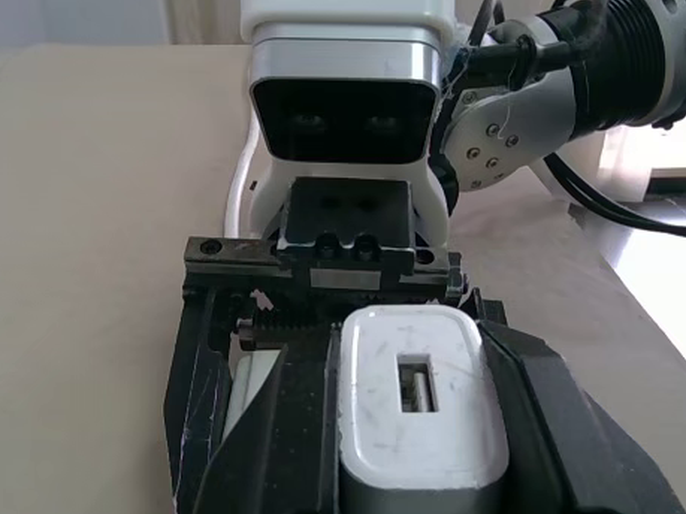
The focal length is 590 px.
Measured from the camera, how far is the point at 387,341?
0.09m

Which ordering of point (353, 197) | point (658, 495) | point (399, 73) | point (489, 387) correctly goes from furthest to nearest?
1. point (353, 197)
2. point (399, 73)
3. point (489, 387)
4. point (658, 495)

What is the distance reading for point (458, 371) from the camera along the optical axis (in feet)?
0.28

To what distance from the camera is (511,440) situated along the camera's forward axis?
0.07 metres

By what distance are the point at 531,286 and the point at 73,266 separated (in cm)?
20.6

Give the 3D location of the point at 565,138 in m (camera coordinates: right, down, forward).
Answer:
(0.097, -0.052, 0.260)

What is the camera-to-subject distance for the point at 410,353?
0.286 ft

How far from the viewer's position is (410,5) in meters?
0.12

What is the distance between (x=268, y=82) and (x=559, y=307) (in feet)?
0.58

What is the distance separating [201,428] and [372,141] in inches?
3.18

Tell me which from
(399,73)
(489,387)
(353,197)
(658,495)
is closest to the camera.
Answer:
(658,495)

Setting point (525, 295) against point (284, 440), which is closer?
point (284, 440)

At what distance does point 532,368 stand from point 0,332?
0.22 m

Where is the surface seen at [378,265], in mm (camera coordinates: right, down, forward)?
(9, 2, 145)

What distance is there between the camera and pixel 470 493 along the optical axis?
0.224 ft

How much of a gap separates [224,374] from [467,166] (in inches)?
5.90

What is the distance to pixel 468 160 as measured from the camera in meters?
0.25

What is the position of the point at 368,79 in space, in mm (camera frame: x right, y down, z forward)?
(5, -36, 124)

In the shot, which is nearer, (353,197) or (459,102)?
(353,197)

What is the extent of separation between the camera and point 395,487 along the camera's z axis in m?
0.07

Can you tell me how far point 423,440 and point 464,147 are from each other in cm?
18.9

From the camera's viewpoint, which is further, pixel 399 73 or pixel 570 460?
pixel 399 73

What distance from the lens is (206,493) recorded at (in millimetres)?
60
